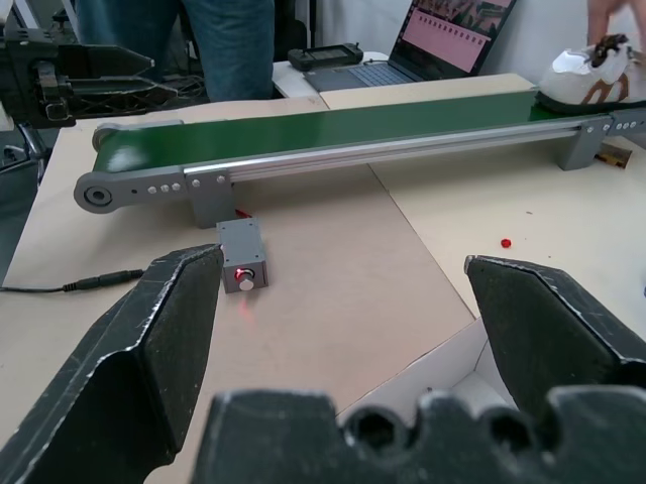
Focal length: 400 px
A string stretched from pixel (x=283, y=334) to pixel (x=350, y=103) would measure 46.4 centimetres.
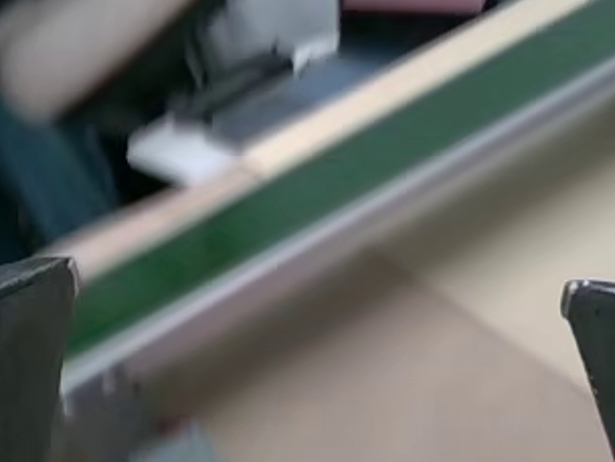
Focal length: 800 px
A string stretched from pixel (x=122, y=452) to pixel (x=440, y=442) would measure 16.1 centimetres.
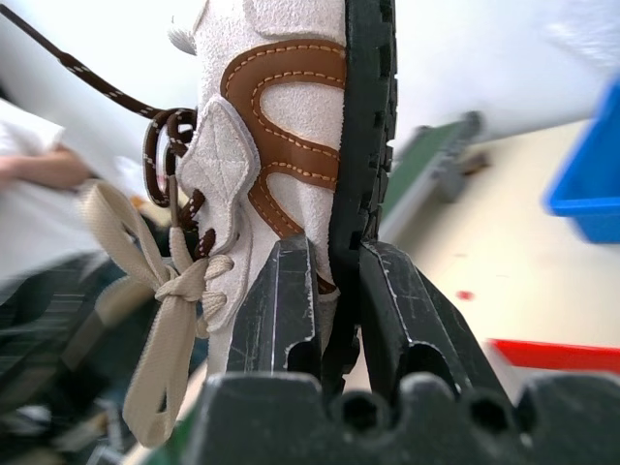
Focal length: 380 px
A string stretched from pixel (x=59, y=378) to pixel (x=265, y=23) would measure 12.6 centimetres.
